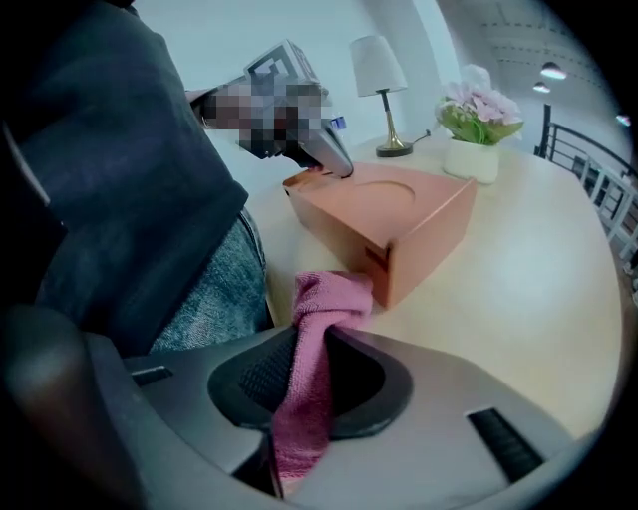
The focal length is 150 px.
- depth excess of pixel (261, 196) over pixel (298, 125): 0.429 m.
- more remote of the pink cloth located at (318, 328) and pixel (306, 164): Pixel (306, 164).
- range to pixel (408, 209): 0.106 m.
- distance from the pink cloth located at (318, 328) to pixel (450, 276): 0.146 m.
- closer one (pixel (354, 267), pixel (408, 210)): Pixel (408, 210).
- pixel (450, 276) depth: 0.127 m.
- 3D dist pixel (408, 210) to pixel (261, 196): 0.592 m.
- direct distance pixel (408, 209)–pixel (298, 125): 0.158 m.
